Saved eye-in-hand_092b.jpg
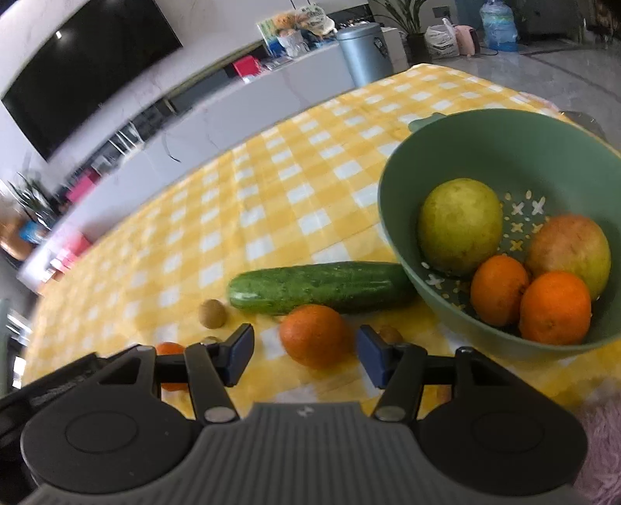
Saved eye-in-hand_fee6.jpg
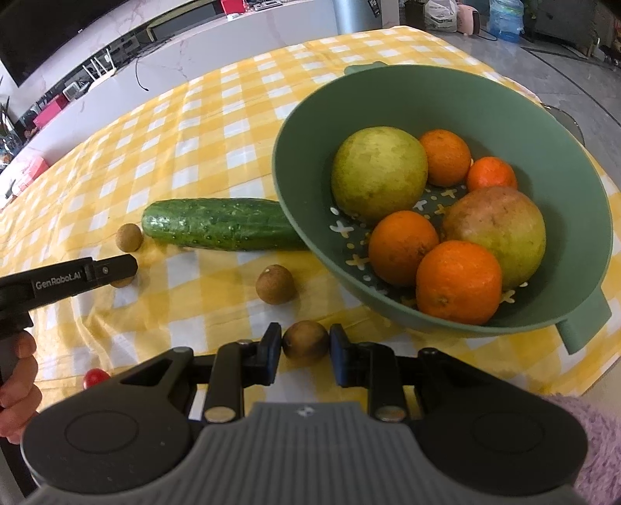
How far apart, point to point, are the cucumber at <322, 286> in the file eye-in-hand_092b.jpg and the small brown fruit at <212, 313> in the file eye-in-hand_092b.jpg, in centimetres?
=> about 11.0 cm
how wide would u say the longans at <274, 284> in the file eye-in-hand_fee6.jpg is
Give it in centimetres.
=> about 2.5 cm
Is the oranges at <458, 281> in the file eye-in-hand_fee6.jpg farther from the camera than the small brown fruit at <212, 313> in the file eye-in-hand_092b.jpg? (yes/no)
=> no
